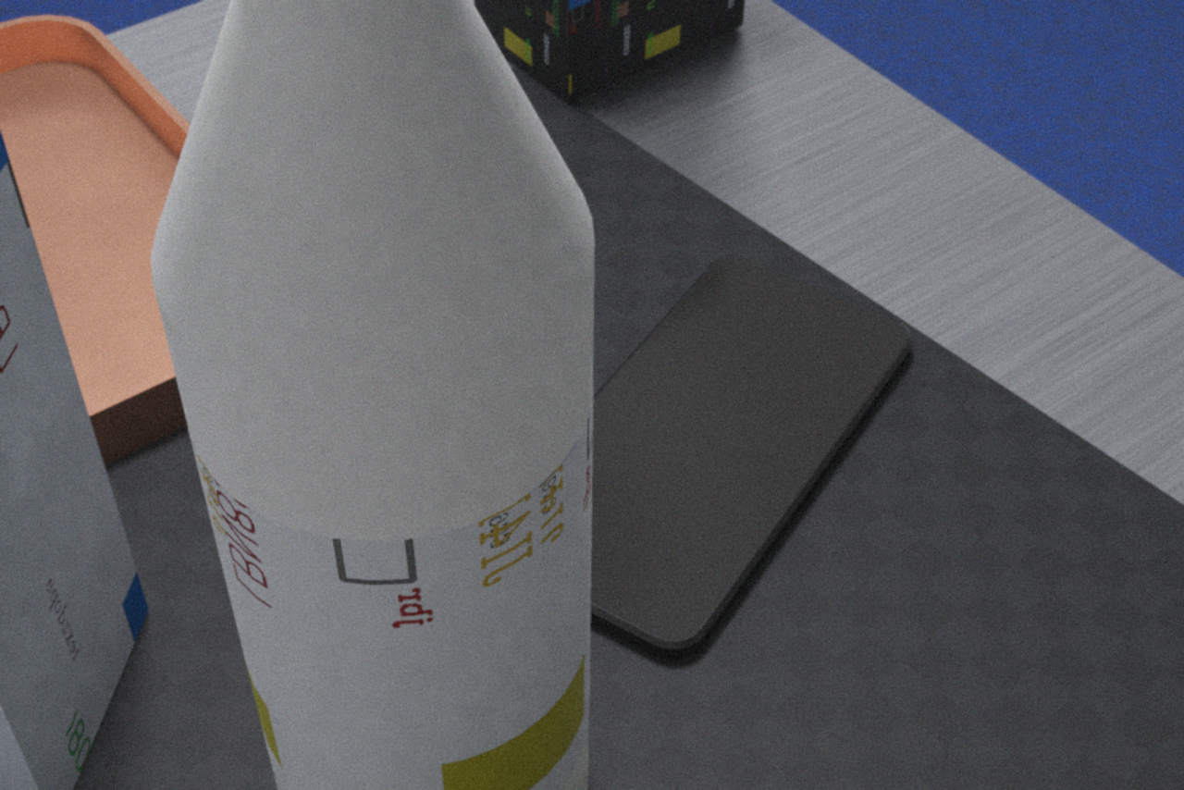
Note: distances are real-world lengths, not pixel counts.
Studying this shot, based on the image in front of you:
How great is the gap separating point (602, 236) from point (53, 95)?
223 millimetres

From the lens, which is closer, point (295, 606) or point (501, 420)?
point (501, 420)

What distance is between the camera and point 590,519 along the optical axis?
1.085 feet

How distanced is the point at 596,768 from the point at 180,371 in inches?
7.47

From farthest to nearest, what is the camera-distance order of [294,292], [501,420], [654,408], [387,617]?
[654,408]
[387,617]
[501,420]
[294,292]

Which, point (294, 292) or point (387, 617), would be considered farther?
point (387, 617)

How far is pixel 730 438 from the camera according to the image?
1.612 ft

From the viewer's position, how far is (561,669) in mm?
338

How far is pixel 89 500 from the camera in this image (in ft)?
1.327

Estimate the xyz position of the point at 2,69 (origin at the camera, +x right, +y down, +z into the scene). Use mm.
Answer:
(-228, -126, 629)

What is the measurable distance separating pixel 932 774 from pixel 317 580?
0.654 feet

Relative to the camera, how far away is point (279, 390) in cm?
25.7

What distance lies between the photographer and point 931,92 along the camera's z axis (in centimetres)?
169.2

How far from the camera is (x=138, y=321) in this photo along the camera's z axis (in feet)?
1.748

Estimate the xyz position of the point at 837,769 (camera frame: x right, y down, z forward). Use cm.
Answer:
(6.4, 9.7, 42.2)

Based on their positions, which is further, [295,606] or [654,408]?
[654,408]

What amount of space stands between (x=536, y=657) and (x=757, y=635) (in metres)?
0.139

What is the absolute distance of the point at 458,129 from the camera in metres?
0.246

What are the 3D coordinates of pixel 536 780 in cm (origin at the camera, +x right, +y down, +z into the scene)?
(-1.2, 8.4, 35.7)

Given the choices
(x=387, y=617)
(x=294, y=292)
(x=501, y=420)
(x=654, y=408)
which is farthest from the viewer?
(x=654, y=408)

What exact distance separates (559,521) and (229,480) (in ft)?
0.200

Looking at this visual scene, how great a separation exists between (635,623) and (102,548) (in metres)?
0.141

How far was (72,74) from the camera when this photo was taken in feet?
2.066
